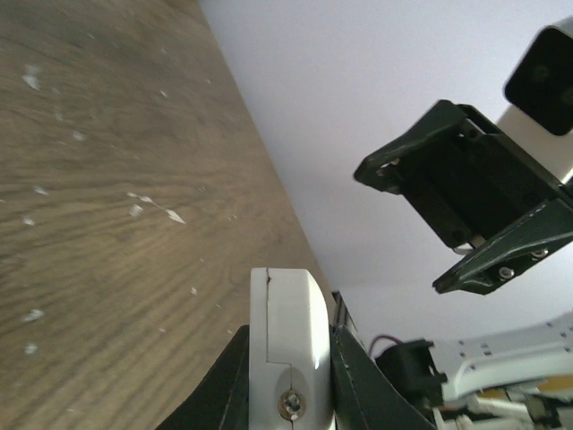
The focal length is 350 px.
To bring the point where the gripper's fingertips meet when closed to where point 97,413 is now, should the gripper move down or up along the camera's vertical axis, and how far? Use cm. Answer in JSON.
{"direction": "down", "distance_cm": 7.0}

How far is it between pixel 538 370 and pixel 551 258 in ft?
1.213

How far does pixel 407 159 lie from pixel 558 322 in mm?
387

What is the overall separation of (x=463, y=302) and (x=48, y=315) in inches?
29.95

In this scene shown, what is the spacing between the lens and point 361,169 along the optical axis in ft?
0.595

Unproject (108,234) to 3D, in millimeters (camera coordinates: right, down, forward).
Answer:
(-127, 11, 244)

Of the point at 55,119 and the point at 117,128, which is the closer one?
the point at 55,119

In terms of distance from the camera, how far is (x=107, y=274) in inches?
9.01

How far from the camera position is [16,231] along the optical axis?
185mm

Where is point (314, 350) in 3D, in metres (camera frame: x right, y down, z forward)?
(0.005, 0.025, 0.065)

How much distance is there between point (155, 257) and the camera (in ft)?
0.914

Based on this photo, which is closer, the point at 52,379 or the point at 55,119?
the point at 52,379

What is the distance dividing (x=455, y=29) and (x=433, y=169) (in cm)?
57.8

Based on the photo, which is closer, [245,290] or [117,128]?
[117,128]

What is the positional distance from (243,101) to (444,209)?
55.7cm

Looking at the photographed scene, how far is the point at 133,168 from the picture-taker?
299 millimetres

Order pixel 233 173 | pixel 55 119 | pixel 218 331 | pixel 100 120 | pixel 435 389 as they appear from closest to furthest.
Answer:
pixel 55 119 < pixel 100 120 < pixel 218 331 < pixel 435 389 < pixel 233 173

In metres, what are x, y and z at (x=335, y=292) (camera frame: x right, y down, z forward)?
(0.101, 0.167, 0.790)

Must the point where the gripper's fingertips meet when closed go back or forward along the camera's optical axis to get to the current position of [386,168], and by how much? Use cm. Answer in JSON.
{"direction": "forward", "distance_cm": 11.6}

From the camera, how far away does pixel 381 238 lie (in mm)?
756

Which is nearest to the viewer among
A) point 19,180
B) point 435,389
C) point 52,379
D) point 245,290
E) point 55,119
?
point 52,379

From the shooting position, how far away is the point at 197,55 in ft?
1.837

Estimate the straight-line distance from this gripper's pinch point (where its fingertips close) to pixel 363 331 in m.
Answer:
0.763

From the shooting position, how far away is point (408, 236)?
74.5cm

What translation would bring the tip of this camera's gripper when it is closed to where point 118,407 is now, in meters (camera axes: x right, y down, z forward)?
(-0.099, 0.074, 0.104)

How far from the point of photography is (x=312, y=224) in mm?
773

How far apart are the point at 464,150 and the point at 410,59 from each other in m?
0.554
